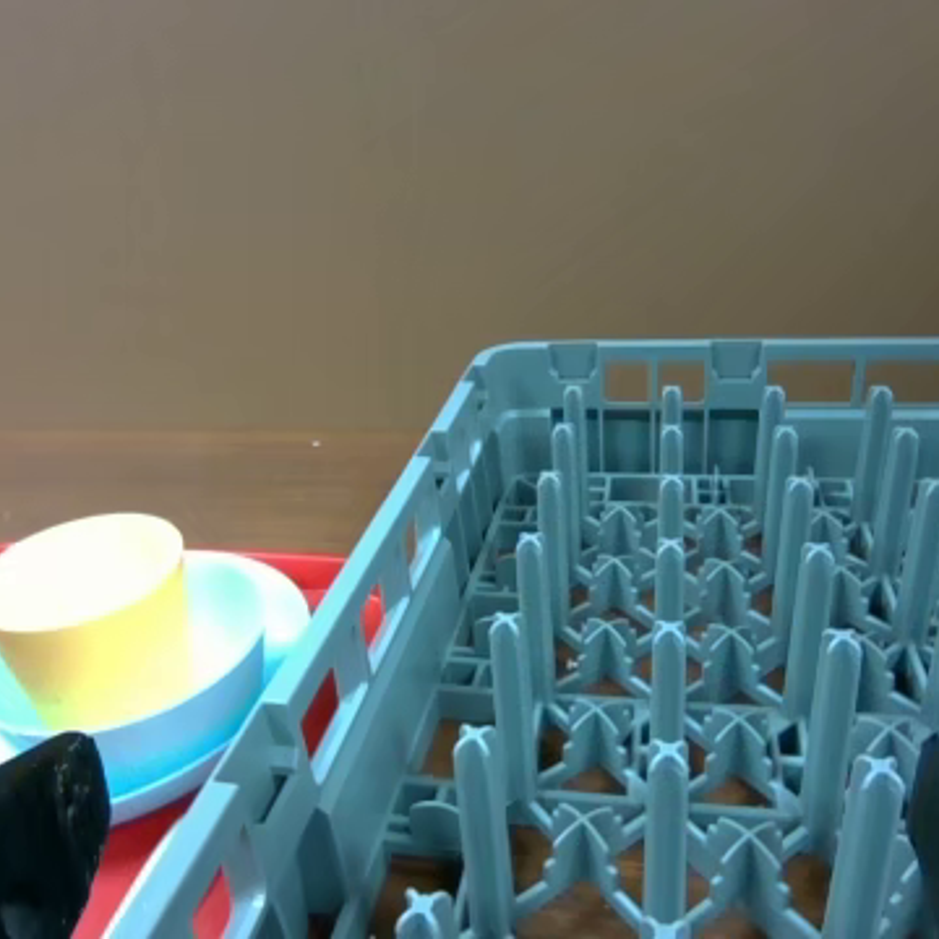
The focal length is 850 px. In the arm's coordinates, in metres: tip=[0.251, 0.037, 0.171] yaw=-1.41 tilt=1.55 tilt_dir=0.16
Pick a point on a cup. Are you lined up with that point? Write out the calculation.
Cup: pixel (76, 614)
Going straight down, the gripper lands: below the picture
Error right in the picture ≈ -0.162 m
Error up in the picture ≈ 0.177 m
Picture right, in the arm's axes = (cos(yaw), sin(yaw)) = (cos(-1.41), sin(-1.41)) = (0.160, -0.987)
Picture up, in the arm's axes = (-sin(yaw), cos(yaw)) = (0.987, 0.160)
Move = error right × picture right + error up × picture up = -0.162 × (0.160, -0.987) + 0.177 × (0.987, 0.160) = (0.149, 0.188) m
Target = tip + move = (0.251, 0.037) + (0.149, 0.188) = (0.400, 0.225) m
Distance to move = √(0.149² + 0.188²) = 0.240 m
Lined up (within 0.02 m)? 0.240 ≥ 0.02, so no
